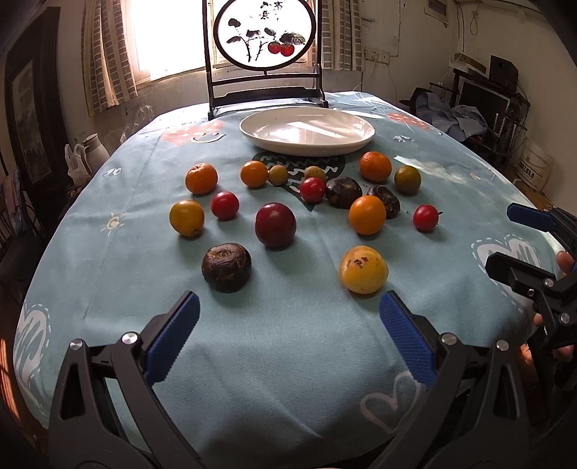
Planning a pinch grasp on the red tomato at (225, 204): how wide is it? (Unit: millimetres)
The estimated width of the red tomato at (225, 204) is 30 mm.
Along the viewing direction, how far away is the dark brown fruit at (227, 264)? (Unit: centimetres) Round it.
Relative to the camera, the dark brown fruit at (227, 264) sits at a depth of 17 cm.
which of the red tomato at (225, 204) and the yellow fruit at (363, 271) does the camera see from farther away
Between the red tomato at (225, 204) and the yellow fruit at (363, 271), the one lying at greater depth is the red tomato.
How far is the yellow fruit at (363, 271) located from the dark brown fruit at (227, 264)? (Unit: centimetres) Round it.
The distance of the yellow fruit at (363, 271) from the dark brown fruit at (227, 264) is about 10 cm.
